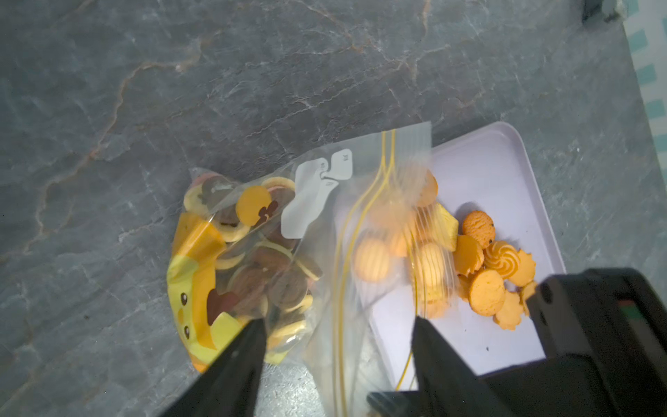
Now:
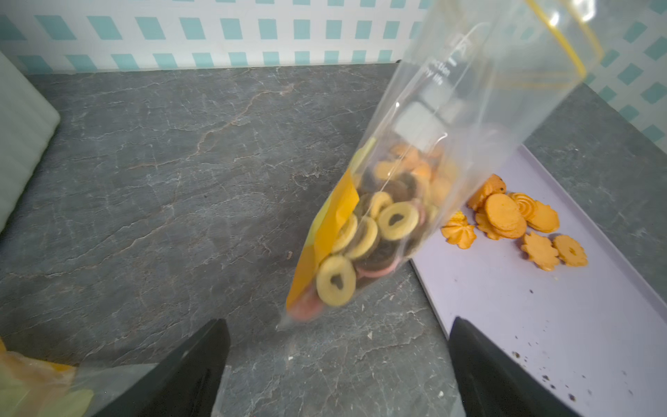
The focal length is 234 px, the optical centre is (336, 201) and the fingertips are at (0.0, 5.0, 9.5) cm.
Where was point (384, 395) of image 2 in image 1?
out of view
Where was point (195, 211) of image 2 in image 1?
[77, 346]
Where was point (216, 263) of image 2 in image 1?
[137, 413]
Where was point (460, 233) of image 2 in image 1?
[436, 306]
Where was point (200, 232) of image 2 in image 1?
[98, 377]
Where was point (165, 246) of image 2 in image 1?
[46, 412]
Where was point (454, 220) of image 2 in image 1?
[433, 295]
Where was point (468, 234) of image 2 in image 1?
[443, 306]
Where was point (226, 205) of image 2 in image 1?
[127, 324]
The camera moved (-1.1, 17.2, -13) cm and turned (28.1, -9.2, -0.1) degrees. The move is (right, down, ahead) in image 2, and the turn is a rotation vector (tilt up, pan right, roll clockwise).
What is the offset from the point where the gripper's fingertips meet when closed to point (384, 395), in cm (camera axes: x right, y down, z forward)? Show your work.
Match in image 1: out of view, so can't triangulate
Depth: about 20.5 cm
Right of the camera: about 4.2 cm
Down from the camera: about 15.9 cm
Offset = (right, down, depth) - fingertips = (4.2, 15.9, 20.5) - (0.0, 5.0, 9.5) = (4.2, 10.9, 11.0) cm
Would closing now pinch that exact spot? no
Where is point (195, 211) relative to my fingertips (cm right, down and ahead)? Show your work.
Match in image 1: (77, 346)
Lens distortion: small
With the camera's turn undone = (77, 346) rotated by (-28.1, 9.2, 0.1) degrees = (35, 531)
Parallax in y = 531 - 211 = 320 px
Pixels from centre = 531 - 201 = 330 px
Depth = (focal length * move down - pixels from centre * move ahead) / parallax = (234 * 17.2 - 330 * (-13)) / 320 = (4024.8 - (-4290)) / 320 = 8314.8 / 320 = 26.0 cm
Right of the camera = (x - centre x) * depth / focal length = (195 - 336) * 26.0 / 234 = -15.7 cm
Down from the camera = (y - centre y) * depth / focal length = (211 - 201) * 26.0 / 234 = 1.1 cm
Offset = (right, down, depth) - fingertips = (-15.7, 1.1, 26.0) - (0.0, 5.0, 9.5) = (-15.7, -3.9, 16.5) cm
Would closing now pinch that exact spot? no
